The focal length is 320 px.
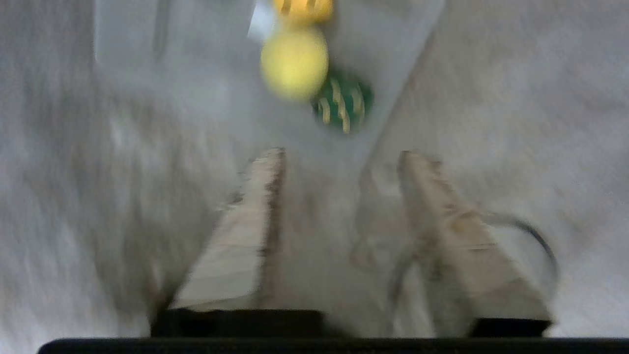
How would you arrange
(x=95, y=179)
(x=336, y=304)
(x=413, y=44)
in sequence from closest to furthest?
1. (x=413, y=44)
2. (x=95, y=179)
3. (x=336, y=304)

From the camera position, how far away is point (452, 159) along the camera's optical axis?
1.216 feet

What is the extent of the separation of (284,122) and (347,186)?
114mm

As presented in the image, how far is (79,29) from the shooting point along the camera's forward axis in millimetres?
353

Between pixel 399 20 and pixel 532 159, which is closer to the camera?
pixel 399 20

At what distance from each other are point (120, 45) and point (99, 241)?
32.0cm

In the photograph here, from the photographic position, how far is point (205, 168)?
1.377 feet

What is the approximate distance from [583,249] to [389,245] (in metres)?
0.248

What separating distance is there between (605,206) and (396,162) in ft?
0.842

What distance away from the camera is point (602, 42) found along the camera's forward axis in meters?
0.299

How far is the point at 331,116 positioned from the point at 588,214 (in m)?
0.343

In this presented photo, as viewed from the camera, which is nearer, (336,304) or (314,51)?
(314,51)

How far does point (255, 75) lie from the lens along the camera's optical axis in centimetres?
35.4

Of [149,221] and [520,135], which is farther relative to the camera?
[149,221]

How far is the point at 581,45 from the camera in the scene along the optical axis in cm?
30.2

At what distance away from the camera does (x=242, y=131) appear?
38.9cm

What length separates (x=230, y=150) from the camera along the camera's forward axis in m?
0.403

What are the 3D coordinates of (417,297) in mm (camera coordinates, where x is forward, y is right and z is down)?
(478, 157, 179)

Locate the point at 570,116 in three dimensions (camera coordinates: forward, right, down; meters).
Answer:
(0.332, 0.273, -0.067)

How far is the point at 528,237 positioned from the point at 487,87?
21.2 centimetres

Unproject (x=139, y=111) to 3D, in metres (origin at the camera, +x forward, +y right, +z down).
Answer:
(0.392, -0.218, -0.084)

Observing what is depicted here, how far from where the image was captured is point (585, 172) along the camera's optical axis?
359 mm

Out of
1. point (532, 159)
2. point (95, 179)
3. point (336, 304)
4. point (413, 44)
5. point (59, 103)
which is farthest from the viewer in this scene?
point (336, 304)
